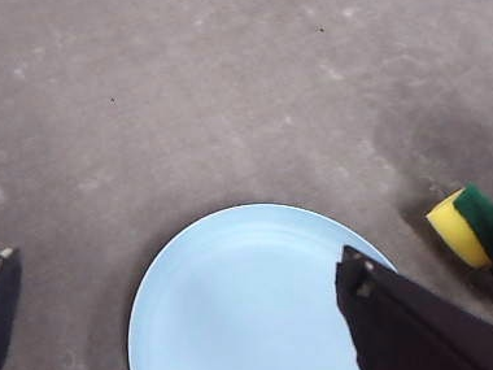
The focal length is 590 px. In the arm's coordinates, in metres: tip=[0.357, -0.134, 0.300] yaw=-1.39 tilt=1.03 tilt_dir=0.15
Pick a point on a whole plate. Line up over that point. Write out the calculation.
Whole plate: at (243, 368)
Spot straight below the gripper: below the picture
Offset right in the picture ≈ 0.055 m
Offset up in the picture ≈ 0.068 m
Picture right, in the arm's axes = (cos(yaw), sin(yaw)) = (cos(-1.39), sin(-1.39)) = (0.180, -0.984)
Picture up, in the arm's axes = (-sin(yaw), cos(yaw)) = (0.984, 0.180)
Move = offset right · picture right + offset up · picture up = 0.055 · (0.180, -0.984) + 0.068 · (0.984, 0.180) = (0.077, -0.042) m
Target = tip + move = (0.357, -0.134) + (0.077, -0.042) = (0.434, -0.176) m
Distance to move = √(0.077² + (-0.042)²) = 0.088 m
Lined up before moving (within 0.02 m)? 0.088 ≥ 0.02, so no
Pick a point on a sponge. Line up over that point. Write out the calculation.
Sponge: at (471, 225)
Spot straight below the gripper: below the picture
Offset right in the picture ≈ 0.222 m
Offset up in the picture ≈ 0.160 m
Picture right, in the arm's axes = (cos(yaw), sin(yaw)) = (cos(-1.39), sin(-1.39)) = (0.180, -0.984)
Picture up, in the arm's axes = (-sin(yaw), cos(yaw)) = (0.984, 0.180)
Move = offset right · picture right + offset up · picture up = 0.222 · (0.180, -0.984) + 0.160 · (0.984, 0.180) = (0.197, -0.190) m
Target = tip + move = (0.357, -0.134) + (0.197, -0.190) = (0.554, -0.324) m
Distance to move = √(0.197² + (-0.190)²) = 0.274 m
Lined up before moving (within 0.02 m)? 0.274 ≥ 0.02, so no
